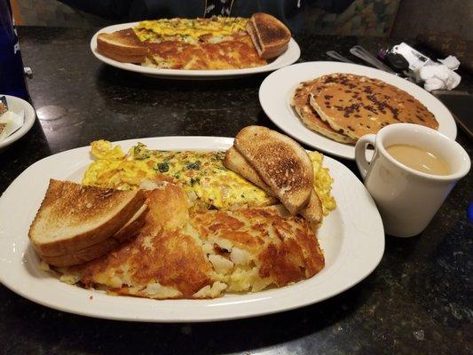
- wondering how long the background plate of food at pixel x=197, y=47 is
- 33.2 cm
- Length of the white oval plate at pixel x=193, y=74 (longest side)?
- 30.1 cm
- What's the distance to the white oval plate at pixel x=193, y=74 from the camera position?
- 83.7 cm
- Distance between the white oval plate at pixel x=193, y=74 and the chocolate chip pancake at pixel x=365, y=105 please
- 25.2 cm
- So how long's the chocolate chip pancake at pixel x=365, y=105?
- 17.2 cm
